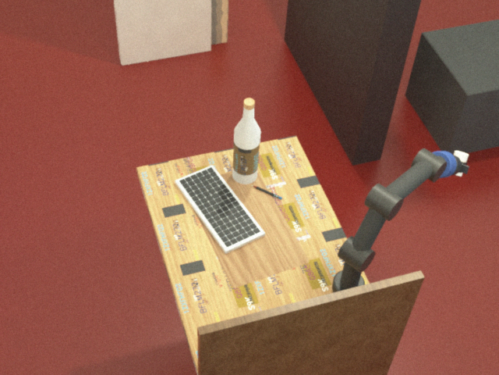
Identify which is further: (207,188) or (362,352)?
(207,188)

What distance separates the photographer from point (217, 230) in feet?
7.09

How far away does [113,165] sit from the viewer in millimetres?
3276

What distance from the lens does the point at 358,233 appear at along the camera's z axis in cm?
191.6

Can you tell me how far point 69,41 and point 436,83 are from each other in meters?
1.80

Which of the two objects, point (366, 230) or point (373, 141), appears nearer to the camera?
point (366, 230)

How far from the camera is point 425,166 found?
6.569 feet

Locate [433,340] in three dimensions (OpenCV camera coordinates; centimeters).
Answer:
(67.1, 55.7, 278.7)

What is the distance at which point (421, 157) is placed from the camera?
2.04 metres

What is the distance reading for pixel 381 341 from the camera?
6.427 feet

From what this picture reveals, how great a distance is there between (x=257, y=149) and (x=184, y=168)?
25.8 cm

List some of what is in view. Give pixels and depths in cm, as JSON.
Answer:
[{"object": "keyboard", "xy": [219, 208], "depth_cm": 221.3}]

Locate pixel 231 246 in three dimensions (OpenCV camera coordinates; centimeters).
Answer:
(-4.9, 16.4, 213.1)

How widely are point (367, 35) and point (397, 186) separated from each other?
1.16 meters

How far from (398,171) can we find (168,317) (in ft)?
3.99

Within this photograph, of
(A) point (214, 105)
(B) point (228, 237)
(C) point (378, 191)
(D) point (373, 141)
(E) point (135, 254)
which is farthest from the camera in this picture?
(A) point (214, 105)

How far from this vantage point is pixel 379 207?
1858mm

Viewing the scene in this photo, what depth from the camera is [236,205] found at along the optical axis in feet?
7.30
